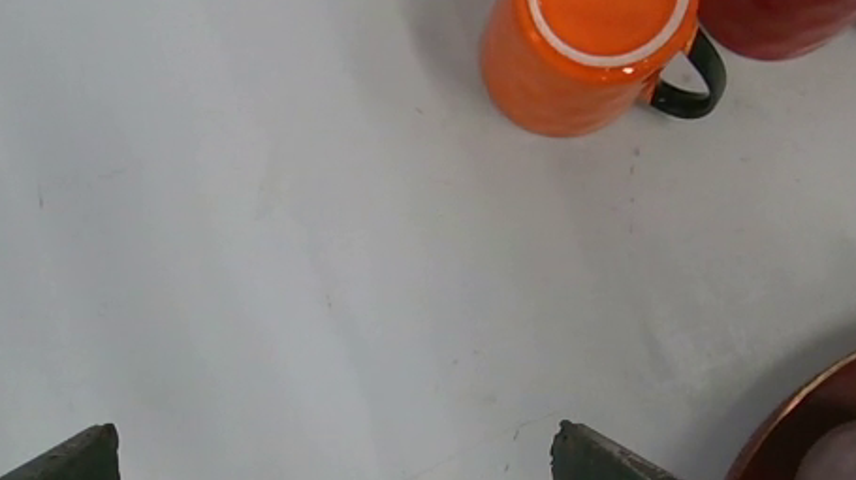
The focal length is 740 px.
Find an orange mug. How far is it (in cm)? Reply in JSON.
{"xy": [595, 10], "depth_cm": 31.7}
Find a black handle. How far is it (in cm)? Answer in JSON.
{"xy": [687, 104], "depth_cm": 37.1}
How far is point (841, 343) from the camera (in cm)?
39.0
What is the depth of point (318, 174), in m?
0.409
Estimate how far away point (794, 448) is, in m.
0.379
